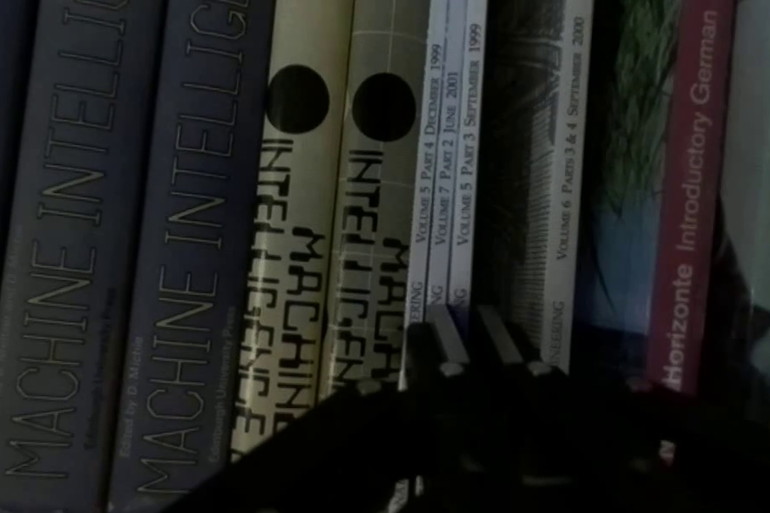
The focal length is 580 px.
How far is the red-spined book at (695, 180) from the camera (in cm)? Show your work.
Physical size ≈ 1.5 cm
Edge pixels: (664, 178), (717, 183)
Size in the image = √((717 - 664)² + (183 - 178)²) = 53 px
Depth = focal length × physical size / size in the image = 580 × 1.5 / 53 = 16.4 cm
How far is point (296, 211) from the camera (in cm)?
20.1
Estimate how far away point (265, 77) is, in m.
0.201
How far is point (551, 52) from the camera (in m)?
0.172
